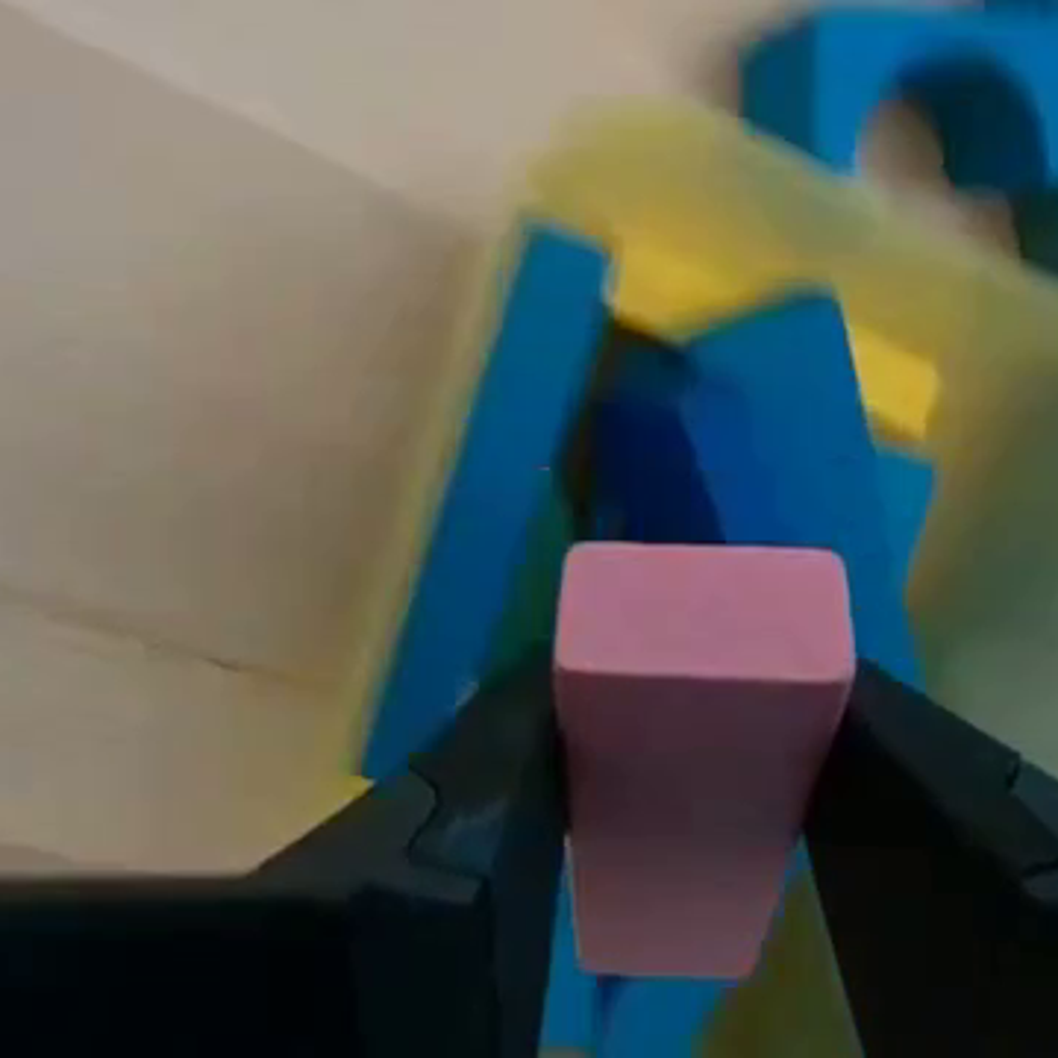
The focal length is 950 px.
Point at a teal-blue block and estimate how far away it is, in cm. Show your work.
Pixel: (553, 321)
Edges: (444, 496), (531, 524)
Span in pixels = √((531 − 444)² + (524 − 496)²) = 91 px
Real span ≈ 1.5 cm
Distance from the camera = focal length × real span ÷ span in pixels = 950 × 1.5 ÷ 91 = 15.7 cm
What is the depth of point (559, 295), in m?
0.15
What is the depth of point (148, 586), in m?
0.18
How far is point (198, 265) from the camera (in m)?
0.17
